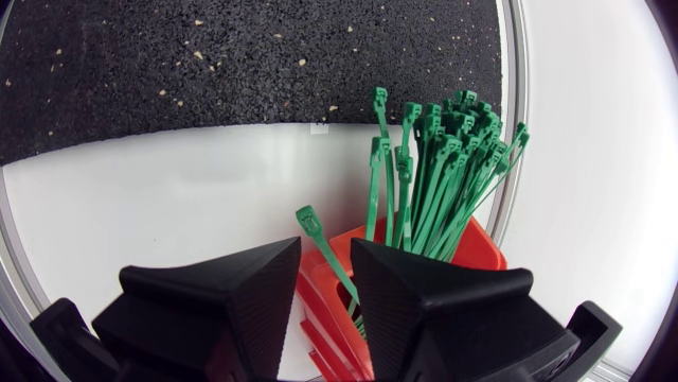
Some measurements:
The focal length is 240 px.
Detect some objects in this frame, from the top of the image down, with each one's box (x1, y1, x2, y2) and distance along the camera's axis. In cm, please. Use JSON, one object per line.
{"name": "green cable tie", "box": [373, 87, 395, 246], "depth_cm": 13.1}
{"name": "green cable tie", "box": [457, 90, 477, 112], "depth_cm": 12.3}
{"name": "green cable tie", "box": [474, 101, 492, 117], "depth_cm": 11.4}
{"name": "green cable tie", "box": [393, 102, 422, 247], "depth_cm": 11.2}
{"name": "green cable tie", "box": [425, 103, 442, 117], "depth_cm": 11.9}
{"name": "green cable tie", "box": [411, 104, 441, 230], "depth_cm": 11.5}
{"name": "green cable tie", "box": [461, 115, 476, 134], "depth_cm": 11.1}
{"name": "green cable tie", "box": [500, 122, 530, 161], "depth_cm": 10.9}
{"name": "green cable tie", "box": [412, 124, 445, 231], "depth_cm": 11.7}
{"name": "green cable tie", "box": [413, 135, 462, 254], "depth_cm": 11.0}
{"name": "green cable tie", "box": [431, 153, 467, 236], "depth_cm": 13.0}
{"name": "green cable tie", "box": [415, 163, 454, 254], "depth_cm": 13.7}
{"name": "green cable tie", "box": [403, 207, 412, 251], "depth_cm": 13.6}

